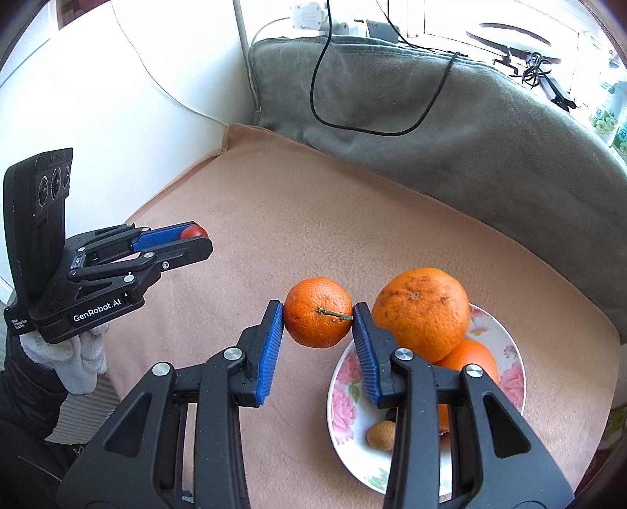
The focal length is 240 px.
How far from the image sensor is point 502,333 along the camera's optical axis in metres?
0.161

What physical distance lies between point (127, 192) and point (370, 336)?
16.99 inches

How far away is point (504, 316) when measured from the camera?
0.194 metres

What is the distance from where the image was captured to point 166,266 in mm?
138

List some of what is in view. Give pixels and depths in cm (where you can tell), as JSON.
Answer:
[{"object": "white glove", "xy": [75, 352]}, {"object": "large orange", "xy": [421, 313], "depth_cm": 13.3}, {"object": "small mandarin", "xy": [318, 311], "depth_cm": 10.9}, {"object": "small brown fruit", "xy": [381, 434], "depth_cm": 12.9}, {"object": "plate", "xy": [345, 399], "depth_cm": 15.7}]

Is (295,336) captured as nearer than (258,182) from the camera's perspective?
Yes

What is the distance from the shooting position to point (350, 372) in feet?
0.557

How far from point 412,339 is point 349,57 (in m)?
0.291

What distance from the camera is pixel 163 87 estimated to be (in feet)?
0.876

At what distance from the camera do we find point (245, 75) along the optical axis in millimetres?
368

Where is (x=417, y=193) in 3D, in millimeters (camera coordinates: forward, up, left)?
(291, 71, -135)

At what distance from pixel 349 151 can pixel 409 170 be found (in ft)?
0.310

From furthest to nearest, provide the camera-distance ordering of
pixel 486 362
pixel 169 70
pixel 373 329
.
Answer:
1. pixel 169 70
2. pixel 486 362
3. pixel 373 329

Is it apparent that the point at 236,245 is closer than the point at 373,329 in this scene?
No

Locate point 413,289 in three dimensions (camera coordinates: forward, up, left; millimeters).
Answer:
(146, -27, -64)

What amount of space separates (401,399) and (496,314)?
21.4cm

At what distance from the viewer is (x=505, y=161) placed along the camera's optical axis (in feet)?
0.577

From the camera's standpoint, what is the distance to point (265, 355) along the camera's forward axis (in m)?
0.080
